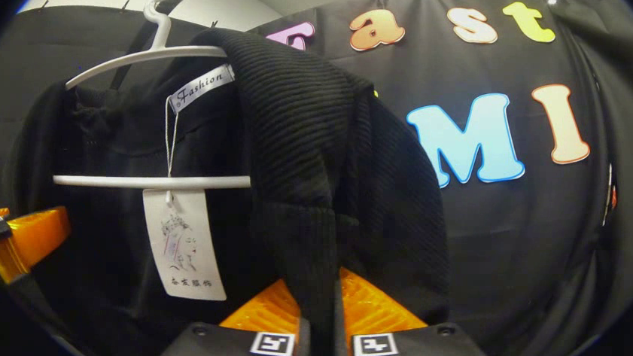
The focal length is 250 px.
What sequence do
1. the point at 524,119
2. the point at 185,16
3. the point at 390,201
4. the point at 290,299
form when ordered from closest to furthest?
the point at 290,299 → the point at 390,201 → the point at 524,119 → the point at 185,16

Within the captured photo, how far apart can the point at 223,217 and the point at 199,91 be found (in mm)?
95

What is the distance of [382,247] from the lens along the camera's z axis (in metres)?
0.131

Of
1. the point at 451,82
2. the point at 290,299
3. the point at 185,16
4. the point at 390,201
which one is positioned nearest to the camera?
the point at 290,299

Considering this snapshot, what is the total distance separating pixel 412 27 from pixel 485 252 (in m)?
0.951

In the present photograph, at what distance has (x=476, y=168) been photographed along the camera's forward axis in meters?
0.606

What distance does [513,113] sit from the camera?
1.774ft

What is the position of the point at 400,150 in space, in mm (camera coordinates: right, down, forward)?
(46, -16, 124)

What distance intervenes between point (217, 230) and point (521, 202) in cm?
77.8

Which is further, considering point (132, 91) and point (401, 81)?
point (401, 81)

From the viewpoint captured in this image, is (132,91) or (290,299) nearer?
(290,299)

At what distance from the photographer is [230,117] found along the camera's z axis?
145 millimetres

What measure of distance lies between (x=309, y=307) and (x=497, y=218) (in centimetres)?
72.5

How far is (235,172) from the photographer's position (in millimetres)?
148

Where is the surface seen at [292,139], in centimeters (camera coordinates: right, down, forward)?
(-1.0, -1.8, 9.7)

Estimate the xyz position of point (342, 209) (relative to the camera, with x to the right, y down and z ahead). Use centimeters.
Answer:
(1.3, 1.9, 12.3)

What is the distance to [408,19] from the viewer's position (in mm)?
721

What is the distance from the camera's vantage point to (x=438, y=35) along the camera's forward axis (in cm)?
66.5

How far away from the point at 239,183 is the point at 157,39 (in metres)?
0.135

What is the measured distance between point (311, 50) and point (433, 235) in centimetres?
104.0

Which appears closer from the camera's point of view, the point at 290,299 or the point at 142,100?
the point at 290,299

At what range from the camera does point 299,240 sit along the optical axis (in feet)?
0.323

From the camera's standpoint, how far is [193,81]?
13.6 cm
